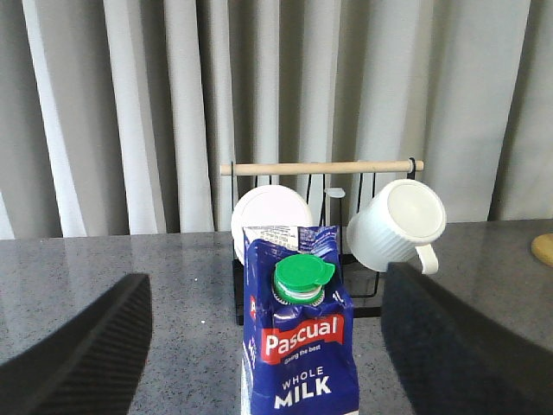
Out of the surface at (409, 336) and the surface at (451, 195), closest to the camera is the surface at (409, 336).
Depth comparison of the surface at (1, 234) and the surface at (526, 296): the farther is the surface at (1, 234).
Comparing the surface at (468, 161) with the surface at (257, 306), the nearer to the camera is the surface at (257, 306).
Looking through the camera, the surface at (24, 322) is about 49.9 cm away.
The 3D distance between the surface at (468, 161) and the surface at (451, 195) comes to 6.8 cm.
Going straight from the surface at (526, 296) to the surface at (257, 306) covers 46.9 cm.
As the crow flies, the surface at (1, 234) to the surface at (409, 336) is 75.7 cm.
